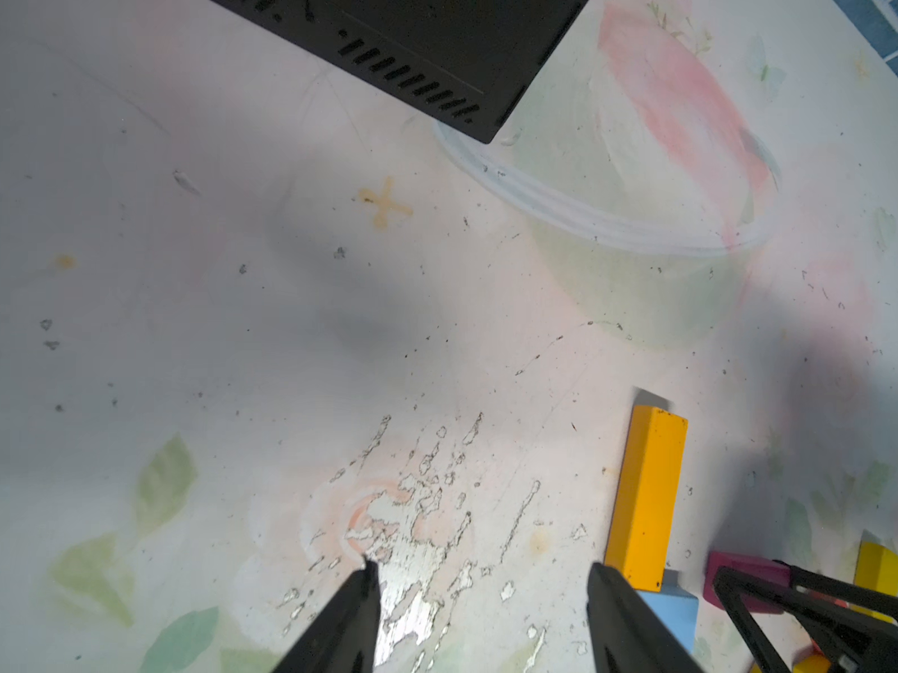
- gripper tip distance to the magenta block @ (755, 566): 23.2 centimetres.
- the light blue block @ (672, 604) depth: 20.5 centimetres.
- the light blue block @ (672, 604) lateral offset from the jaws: Right 10.2 centimetres.
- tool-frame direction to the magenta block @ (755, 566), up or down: Down.
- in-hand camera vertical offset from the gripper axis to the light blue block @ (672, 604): Down 12.0 centimetres.
